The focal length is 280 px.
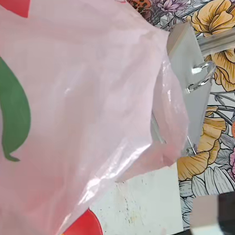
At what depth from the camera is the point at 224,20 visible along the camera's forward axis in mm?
775

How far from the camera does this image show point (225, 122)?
0.830 m

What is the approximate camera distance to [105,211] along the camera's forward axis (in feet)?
1.685

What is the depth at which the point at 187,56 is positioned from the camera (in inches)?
21.44

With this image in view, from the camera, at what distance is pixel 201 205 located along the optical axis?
208 millimetres

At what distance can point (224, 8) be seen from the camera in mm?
717

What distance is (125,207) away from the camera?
22.37 inches

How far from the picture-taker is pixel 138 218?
1.973 ft
